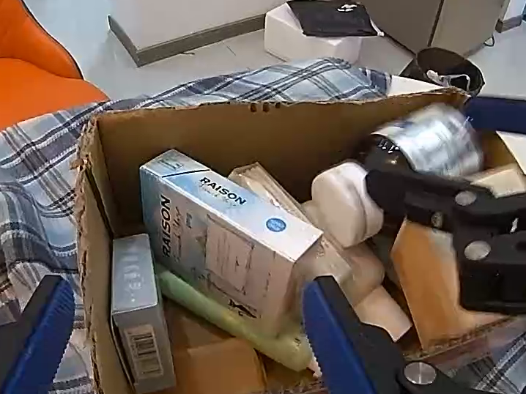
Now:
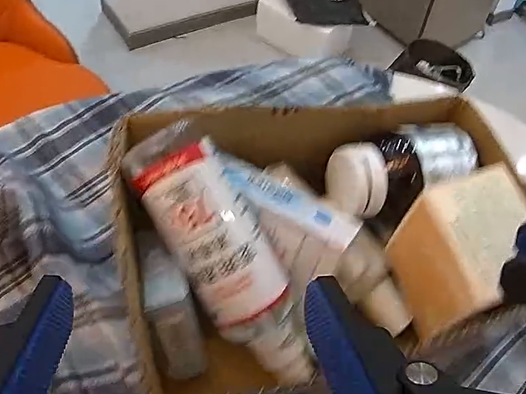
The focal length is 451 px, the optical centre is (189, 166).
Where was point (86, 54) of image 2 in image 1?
[92, 70]
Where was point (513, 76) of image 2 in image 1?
[524, 81]
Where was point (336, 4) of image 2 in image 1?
[343, 15]
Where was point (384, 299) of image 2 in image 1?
[383, 302]
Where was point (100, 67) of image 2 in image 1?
[105, 82]
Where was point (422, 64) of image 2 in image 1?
[431, 73]
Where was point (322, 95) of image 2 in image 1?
[316, 97]
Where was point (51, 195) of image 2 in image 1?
[35, 202]
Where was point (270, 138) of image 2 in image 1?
[254, 138]
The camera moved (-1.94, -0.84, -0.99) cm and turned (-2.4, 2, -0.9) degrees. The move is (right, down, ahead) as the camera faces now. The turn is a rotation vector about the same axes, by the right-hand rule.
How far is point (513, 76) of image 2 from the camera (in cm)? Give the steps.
Same point in image 1: (524, 81)
Lens distortion: too large to triangulate
Estimated depth ≈ 156.8 cm
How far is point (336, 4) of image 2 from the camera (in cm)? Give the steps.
Same point in image 1: (343, 15)
Lens distortion: too large to triangulate
Estimated depth ≈ 142.6 cm
